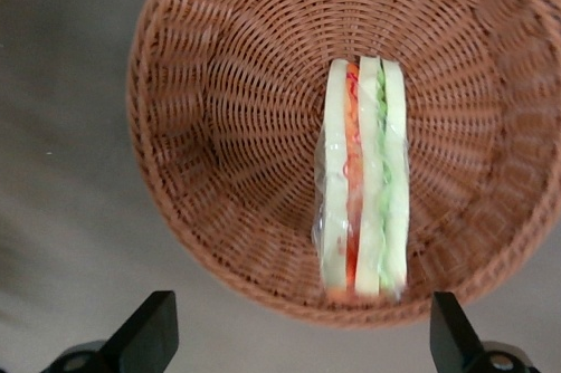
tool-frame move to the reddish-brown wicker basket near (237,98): left 0.062 m, then up 0.070 m, then forward 0.171 m
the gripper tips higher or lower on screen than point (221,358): higher
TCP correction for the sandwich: right 0.026 m, then up 0.027 m
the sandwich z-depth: 0.245 m
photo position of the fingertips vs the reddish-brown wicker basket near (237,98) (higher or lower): lower
